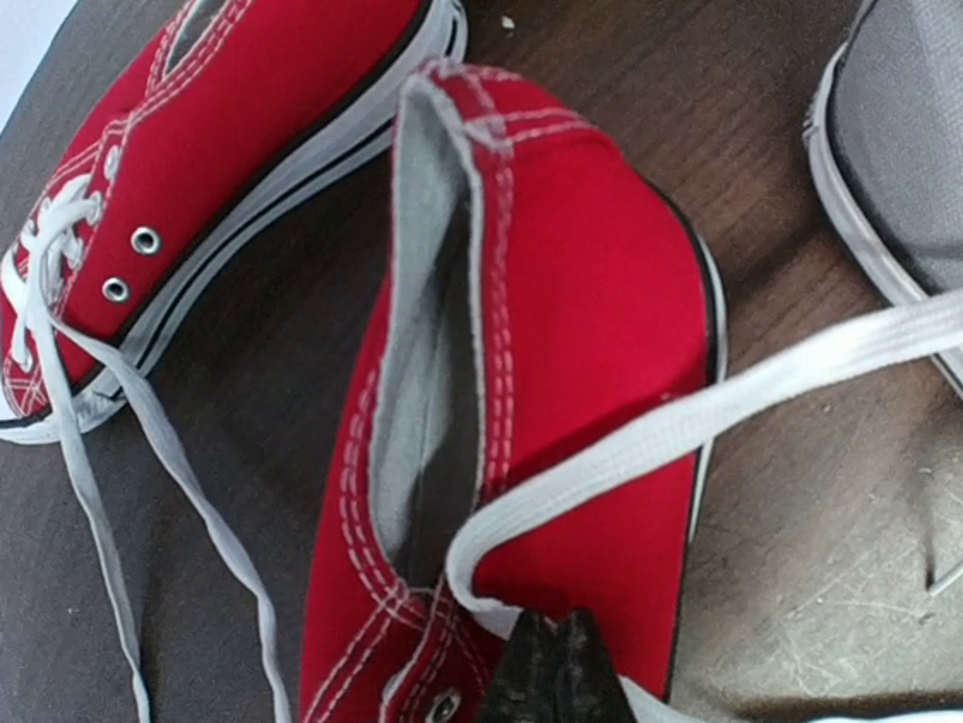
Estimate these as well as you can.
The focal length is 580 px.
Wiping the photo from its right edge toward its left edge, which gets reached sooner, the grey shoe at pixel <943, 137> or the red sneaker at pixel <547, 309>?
the grey shoe
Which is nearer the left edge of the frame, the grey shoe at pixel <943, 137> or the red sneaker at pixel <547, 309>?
the red sneaker
